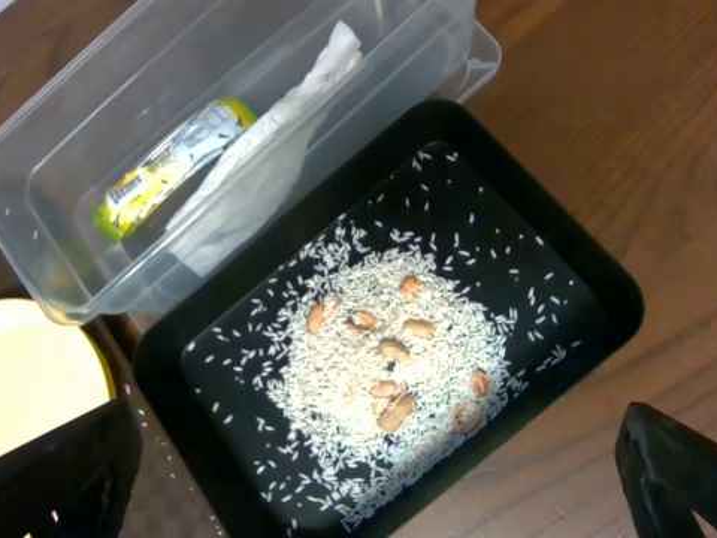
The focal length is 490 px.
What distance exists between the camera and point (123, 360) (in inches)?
13.96

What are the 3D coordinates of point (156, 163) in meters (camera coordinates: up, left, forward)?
(0.074, 0.142, 0.344)

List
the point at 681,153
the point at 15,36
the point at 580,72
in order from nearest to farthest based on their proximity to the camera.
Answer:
the point at 681,153
the point at 580,72
the point at 15,36

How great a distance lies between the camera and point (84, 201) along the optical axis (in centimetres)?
35.6

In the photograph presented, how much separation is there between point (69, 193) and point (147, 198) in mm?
56

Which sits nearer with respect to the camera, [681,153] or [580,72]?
[681,153]

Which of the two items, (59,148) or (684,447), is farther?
(59,148)

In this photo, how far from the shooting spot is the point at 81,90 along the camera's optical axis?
295mm

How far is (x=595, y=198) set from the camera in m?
0.31

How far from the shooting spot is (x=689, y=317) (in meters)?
0.29

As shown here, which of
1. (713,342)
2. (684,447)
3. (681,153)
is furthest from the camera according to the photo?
(681,153)

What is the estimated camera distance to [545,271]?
30.6 cm

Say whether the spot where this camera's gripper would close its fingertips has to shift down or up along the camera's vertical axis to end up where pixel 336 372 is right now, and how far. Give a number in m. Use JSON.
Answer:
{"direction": "down", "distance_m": 0.034}

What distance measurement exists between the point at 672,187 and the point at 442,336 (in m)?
0.18

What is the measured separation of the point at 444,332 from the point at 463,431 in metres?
0.06

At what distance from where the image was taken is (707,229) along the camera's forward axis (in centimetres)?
29.4

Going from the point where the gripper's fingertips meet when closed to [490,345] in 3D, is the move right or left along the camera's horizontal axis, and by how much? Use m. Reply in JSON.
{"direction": "right", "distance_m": 0.081}

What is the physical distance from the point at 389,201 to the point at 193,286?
146 mm

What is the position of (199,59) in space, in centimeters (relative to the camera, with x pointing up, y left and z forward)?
(14.5, 10.9, 33.5)

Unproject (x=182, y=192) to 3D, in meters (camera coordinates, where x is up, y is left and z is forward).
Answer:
(0.055, 0.126, 0.351)

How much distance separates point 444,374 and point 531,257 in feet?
0.31

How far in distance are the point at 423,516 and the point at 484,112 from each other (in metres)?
0.27

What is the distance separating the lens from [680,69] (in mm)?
315

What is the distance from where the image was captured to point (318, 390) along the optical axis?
321 millimetres

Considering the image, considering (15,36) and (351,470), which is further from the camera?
(15,36)

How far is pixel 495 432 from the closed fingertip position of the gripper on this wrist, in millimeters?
221

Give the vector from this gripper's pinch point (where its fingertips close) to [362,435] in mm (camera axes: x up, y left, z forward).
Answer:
(-72, 0, 216)
